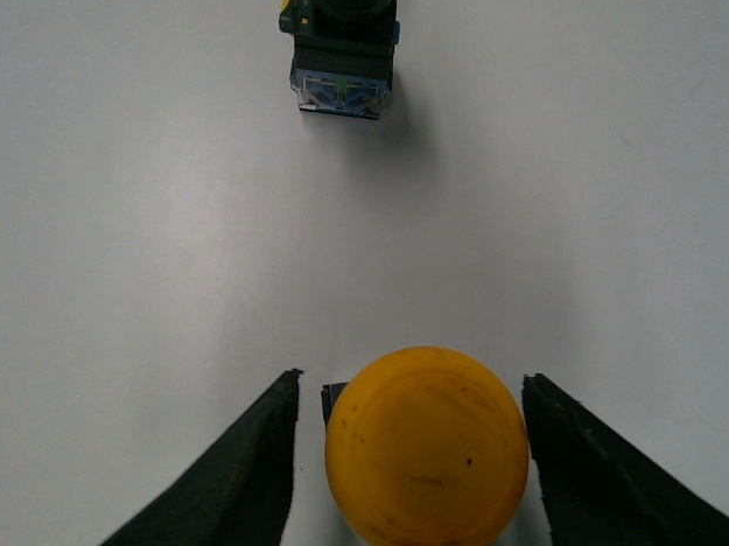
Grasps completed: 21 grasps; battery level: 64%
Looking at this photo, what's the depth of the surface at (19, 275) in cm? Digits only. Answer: 15.6
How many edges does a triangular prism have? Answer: Nine edges
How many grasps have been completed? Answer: 21 grasps have been completed.
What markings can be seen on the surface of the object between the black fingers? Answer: It has a few small dark specks and some faint brownish smudges.
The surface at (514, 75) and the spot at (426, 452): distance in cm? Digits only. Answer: 17.0
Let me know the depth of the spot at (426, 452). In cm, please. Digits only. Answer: 8.1
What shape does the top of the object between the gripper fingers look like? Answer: Round, like a disc
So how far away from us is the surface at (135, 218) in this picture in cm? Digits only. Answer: 16.5
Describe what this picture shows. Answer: Two black gripper fingers sit on either side of a round orange object above a plain pale surface, with part of a dark device with a clear end at the top edge.
